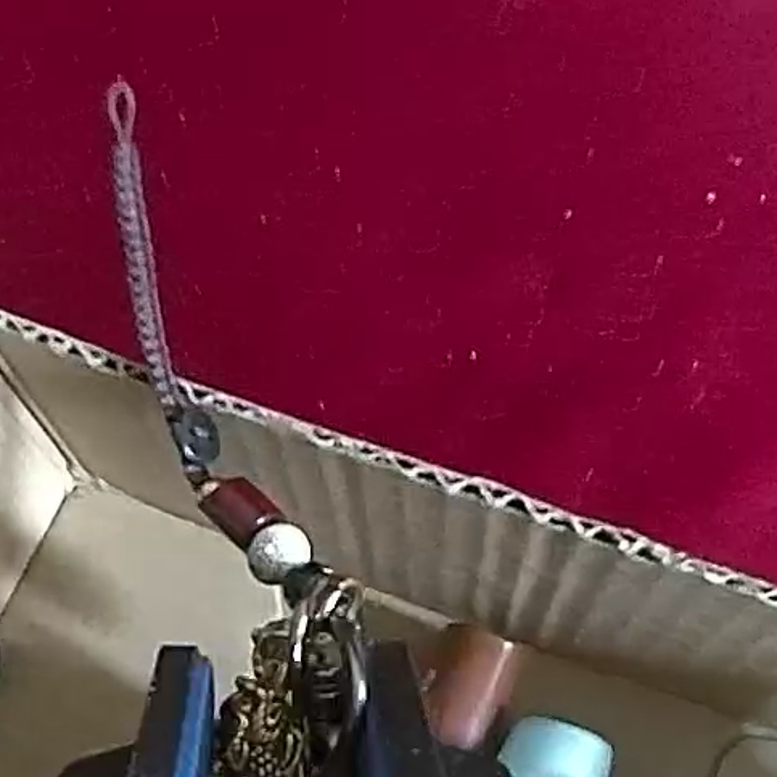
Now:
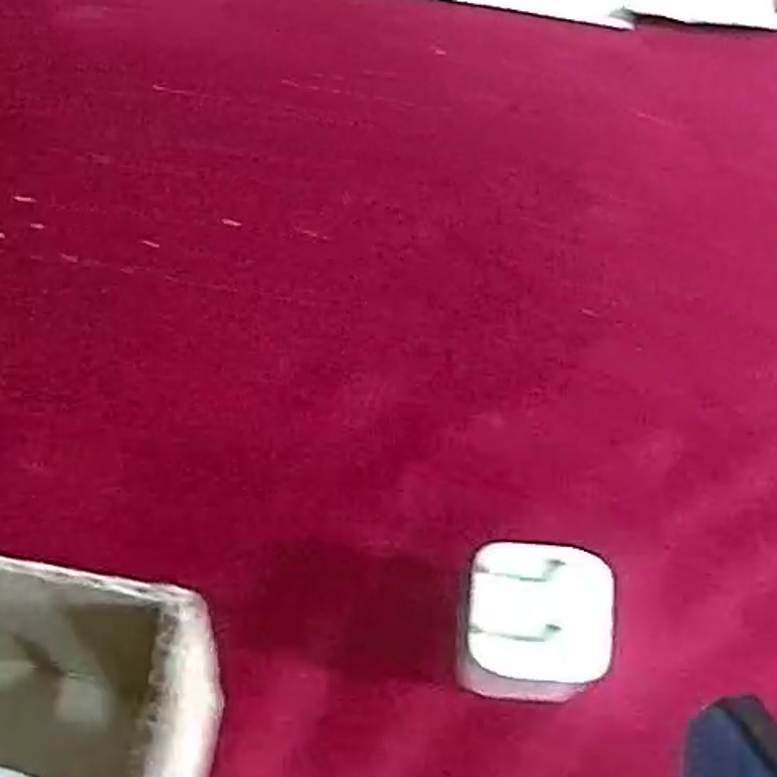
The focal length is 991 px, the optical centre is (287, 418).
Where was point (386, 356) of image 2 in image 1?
out of view
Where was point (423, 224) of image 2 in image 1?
out of view
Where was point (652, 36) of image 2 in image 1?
out of view
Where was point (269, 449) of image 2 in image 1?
out of view
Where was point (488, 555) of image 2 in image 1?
out of view
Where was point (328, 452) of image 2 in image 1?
out of view
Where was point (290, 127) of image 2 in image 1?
out of view
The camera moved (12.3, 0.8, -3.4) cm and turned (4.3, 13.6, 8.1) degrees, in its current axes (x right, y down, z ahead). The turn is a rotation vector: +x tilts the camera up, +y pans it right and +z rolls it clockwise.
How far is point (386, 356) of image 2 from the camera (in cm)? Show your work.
Same point in image 1: out of view, so can't triangulate
Depth ~ 25.7 cm
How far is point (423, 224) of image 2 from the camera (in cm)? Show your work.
Same point in image 1: out of view, so can't triangulate
Depth ~ 27.7 cm
